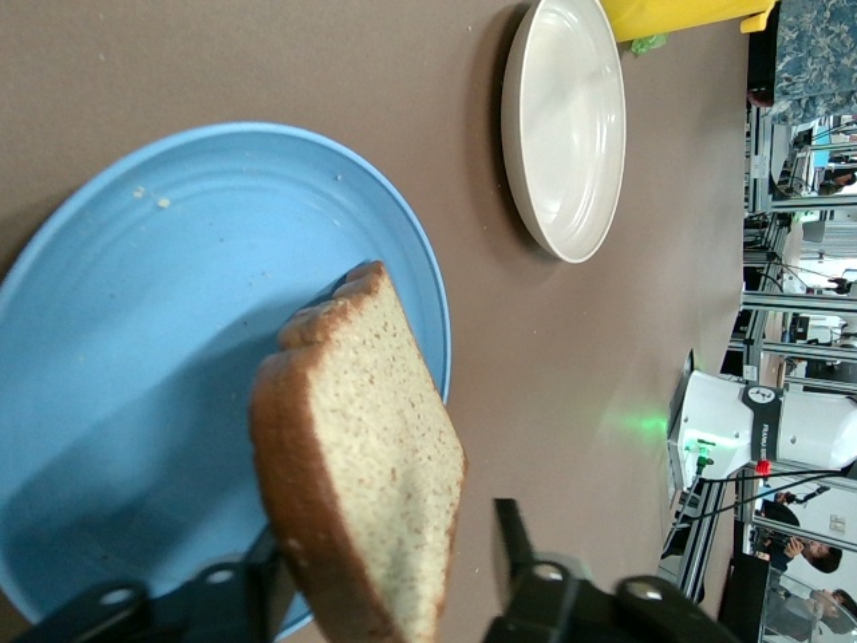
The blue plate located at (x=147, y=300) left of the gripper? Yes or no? yes
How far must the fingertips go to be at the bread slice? The bread slice lies roughly 1.6 inches from the fingertips.
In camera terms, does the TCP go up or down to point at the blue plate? As shown by the wrist cam, the gripper reaches the blue plate in aim by moving up.
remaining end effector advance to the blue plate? Depth-wise, along the approach, the blue plate lies in front of the fingers by 0.6 inches.
